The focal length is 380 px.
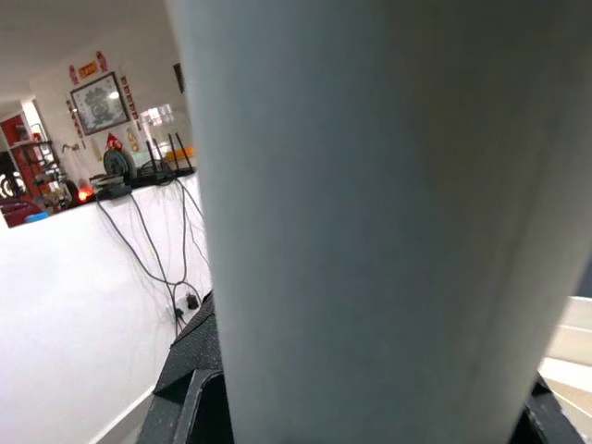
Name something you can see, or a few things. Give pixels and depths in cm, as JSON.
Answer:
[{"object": "leg", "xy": [370, 231], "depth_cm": 4.7}]

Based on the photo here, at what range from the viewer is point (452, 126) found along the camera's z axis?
4.2cm

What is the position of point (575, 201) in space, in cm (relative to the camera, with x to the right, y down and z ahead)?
(3.6, -0.2, 4.8)

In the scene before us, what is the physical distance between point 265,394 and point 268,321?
0.048ft

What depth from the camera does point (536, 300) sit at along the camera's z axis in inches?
2.06

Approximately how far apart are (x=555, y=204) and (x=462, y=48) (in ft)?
0.077

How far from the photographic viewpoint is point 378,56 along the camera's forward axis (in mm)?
41

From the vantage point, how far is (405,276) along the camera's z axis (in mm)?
48

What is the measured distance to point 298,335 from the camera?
5.5 cm

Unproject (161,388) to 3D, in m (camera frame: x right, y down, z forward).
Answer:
(-0.025, 0.031, 0.067)

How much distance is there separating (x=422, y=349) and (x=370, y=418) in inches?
0.59

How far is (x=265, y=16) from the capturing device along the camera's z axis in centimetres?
4.2

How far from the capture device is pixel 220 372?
0.067 meters

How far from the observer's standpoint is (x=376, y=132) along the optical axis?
43 millimetres
